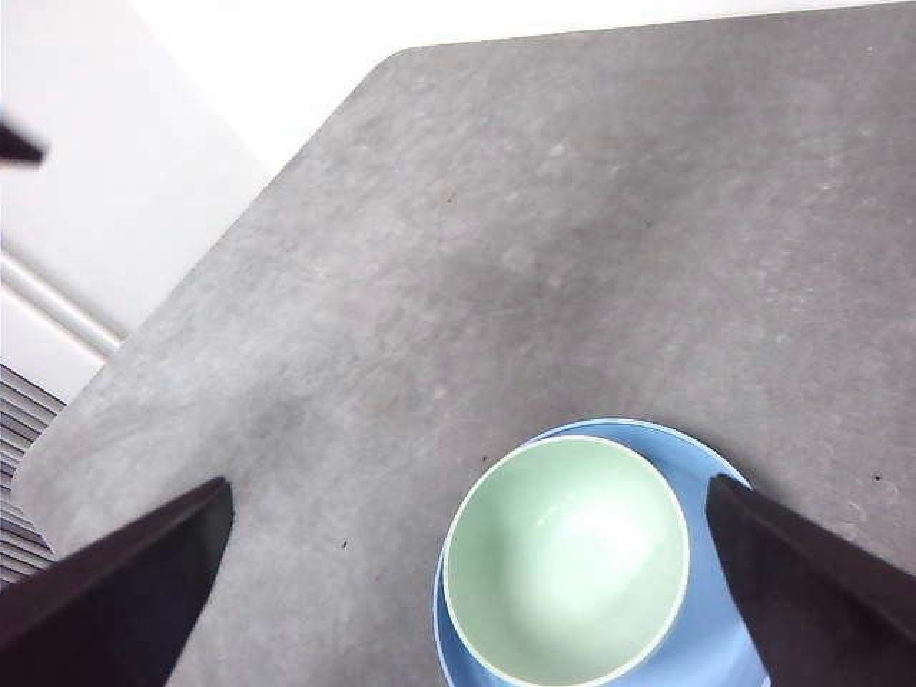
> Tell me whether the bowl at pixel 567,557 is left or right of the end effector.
right
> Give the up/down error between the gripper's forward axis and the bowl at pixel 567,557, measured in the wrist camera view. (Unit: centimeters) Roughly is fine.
down by 19 centimetres
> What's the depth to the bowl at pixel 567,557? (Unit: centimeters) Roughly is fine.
~39 centimetres
